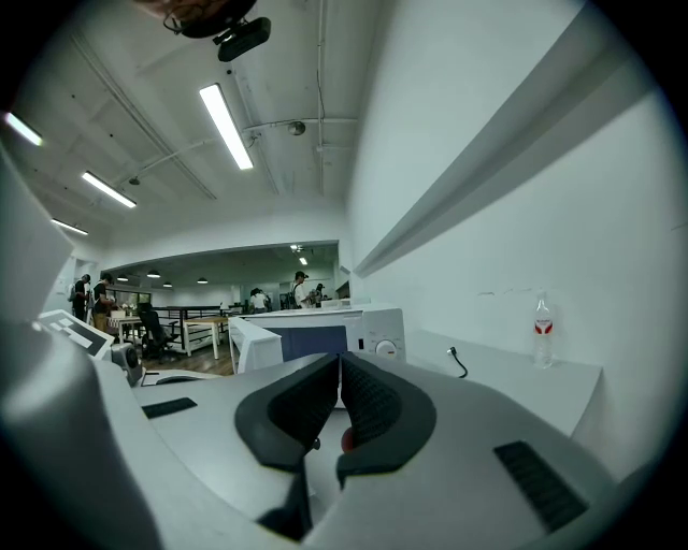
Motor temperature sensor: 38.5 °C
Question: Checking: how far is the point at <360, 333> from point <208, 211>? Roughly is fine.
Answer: About 409 cm, straight-line.

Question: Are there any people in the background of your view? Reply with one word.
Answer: Yes

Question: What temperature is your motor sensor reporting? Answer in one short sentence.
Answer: My motor temperature sensor reads 38.5 °C.

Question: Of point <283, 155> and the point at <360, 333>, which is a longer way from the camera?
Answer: Probably point <283, 155>.

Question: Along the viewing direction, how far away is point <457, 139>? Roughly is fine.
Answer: About 42 cm.

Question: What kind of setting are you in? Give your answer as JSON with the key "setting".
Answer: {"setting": "large indoor workspace"}

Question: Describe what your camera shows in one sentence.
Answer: A dark gripper is in the foreground of a bright room with white walls, with a white appliance with a dial ahead, a clear plastic bottle on a ledge to the right, and several people and tables in the background.

